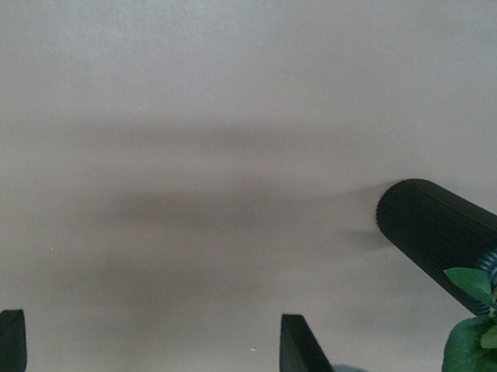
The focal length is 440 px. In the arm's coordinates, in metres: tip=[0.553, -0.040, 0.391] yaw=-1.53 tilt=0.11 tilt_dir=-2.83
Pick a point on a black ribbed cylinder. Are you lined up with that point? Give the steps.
Black ribbed cylinder: at (441, 230)
Where the gripper would land: (164, 143)
Gap right in the image ≈ 0.290 m
Gap up in the image ≈ -0.076 m
Image right, in the arm's axes = (cos(yaw), sin(yaw)) = (cos(-1.53), sin(-1.53)) = (0.041, -0.999)
Image up, in the arm's axes = (-sin(yaw), cos(yaw)) = (0.999, 0.041)
Move = gap right · image right + gap up · image up = 0.290 · (0.041, -0.999) + (-0.076) · (0.999, 0.041) = (-0.064, -0.293) m
Goal = tip + move = (0.553, -0.040) + (-0.064, -0.293) = (0.489, -0.333) m
Length of the move = √((-0.064)² + (-0.293)²) = 0.300 m
Lined up (within 0.02 m)? 0.300 ≥ 0.02, so no
